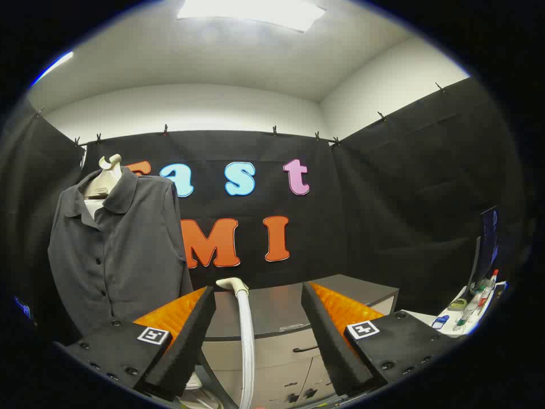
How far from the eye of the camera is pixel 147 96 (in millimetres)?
1368

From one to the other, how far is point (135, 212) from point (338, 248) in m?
1.280

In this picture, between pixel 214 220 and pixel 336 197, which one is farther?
pixel 336 197

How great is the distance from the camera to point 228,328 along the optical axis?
31.9 centimetres

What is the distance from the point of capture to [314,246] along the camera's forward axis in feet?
4.020

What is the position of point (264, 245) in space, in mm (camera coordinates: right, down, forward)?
(-45, 291, 1123)

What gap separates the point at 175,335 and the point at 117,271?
15.22 inches

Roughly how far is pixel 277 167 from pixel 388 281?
1169mm

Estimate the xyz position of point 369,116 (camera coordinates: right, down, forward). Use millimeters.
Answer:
(1021, -1042, 1520)

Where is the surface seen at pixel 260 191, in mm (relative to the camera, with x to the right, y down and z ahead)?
(-77, -94, 1188)

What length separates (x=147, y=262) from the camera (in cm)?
32.4

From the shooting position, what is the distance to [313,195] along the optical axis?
1.311m

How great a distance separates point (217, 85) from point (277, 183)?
5.565ft

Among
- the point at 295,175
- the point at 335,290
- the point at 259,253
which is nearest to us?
the point at 335,290

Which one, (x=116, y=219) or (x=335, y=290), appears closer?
(x=116, y=219)

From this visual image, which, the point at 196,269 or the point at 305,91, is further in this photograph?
the point at 305,91

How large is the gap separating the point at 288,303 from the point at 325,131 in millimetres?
2197

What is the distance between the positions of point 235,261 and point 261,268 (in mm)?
178

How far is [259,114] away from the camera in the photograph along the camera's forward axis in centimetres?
178.7

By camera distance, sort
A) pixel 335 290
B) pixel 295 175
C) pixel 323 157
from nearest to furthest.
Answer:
pixel 335 290
pixel 295 175
pixel 323 157

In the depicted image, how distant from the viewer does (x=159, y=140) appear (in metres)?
1.059

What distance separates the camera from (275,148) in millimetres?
1310

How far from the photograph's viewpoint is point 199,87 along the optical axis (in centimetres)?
163.1
